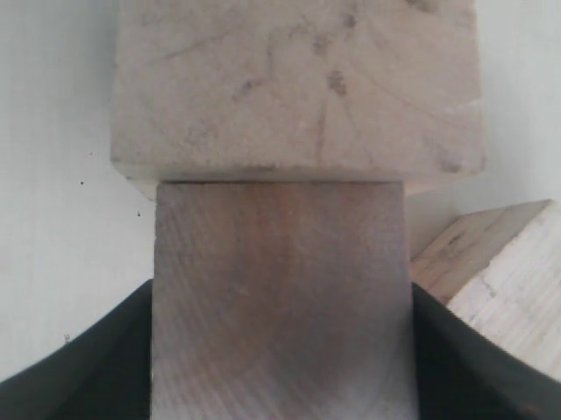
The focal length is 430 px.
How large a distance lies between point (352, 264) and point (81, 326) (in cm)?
10.5

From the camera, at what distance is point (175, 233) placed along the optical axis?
0.096m

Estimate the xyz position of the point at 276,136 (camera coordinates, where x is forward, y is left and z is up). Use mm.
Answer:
(88, 1, 11)

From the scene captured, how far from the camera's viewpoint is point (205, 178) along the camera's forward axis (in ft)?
0.312

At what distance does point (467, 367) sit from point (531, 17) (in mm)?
173

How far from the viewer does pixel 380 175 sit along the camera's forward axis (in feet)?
0.307

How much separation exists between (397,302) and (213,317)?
0.133ft

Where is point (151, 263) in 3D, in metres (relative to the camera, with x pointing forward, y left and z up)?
(0.156, 0.046, -0.026)

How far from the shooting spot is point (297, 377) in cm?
9.2

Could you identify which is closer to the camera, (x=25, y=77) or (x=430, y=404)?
(x=430, y=404)

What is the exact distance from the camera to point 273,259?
0.316 ft

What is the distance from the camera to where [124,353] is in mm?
84

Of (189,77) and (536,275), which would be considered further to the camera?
(536,275)

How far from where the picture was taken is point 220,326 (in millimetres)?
93

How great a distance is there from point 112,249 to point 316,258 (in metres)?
0.089

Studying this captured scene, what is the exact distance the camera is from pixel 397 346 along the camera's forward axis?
9.5cm

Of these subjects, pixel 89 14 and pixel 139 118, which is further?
pixel 89 14

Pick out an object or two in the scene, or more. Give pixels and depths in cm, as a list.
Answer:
- smaller cube (500,280): 12.7 cm
- largest wooden cube (298,83): 9.0 cm
- mid-sized cube (279,246): 9.7 cm
